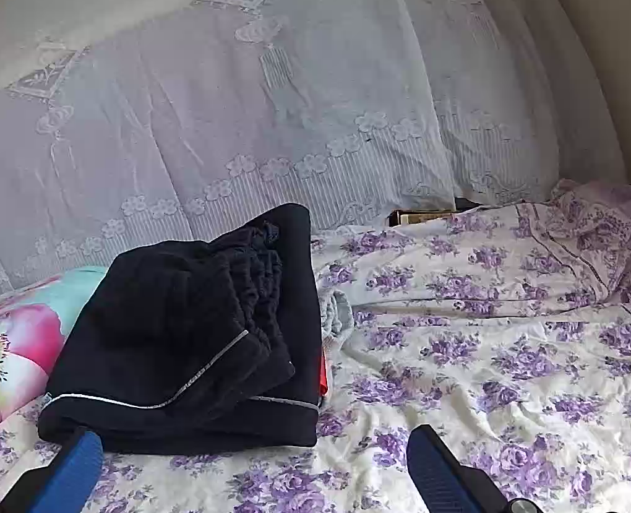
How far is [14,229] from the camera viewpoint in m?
0.619

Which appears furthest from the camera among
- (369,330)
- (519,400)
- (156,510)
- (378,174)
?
(378,174)

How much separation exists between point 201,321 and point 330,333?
149mm

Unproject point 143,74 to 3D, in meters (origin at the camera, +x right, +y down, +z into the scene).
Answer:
(-0.300, -0.355, 0.605)

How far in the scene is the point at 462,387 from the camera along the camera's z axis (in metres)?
0.299

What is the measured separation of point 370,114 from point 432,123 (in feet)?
0.325

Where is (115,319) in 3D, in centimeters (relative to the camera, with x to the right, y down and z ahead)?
(-17.6, 5.1, 30.1)

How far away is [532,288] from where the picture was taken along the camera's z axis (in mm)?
448

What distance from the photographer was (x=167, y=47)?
0.600 meters

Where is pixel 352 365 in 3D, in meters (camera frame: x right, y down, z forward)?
(0.041, 0.112, 0.387)

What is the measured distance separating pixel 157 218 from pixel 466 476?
0.662 metres

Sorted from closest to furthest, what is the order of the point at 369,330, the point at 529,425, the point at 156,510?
the point at 156,510 → the point at 529,425 → the point at 369,330

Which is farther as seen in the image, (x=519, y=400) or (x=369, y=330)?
(x=369, y=330)

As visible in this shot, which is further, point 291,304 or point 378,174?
point 378,174

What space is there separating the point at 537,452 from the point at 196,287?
262mm

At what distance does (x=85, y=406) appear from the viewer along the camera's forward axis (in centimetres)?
23.6

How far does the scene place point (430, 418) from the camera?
0.269 meters

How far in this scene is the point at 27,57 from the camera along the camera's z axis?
575 mm

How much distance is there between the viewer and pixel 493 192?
586 millimetres

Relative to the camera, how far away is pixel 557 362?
0.314 metres

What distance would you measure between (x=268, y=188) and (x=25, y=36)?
0.691m

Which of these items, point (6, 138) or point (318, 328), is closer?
point (318, 328)

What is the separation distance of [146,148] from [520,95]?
67.5 cm
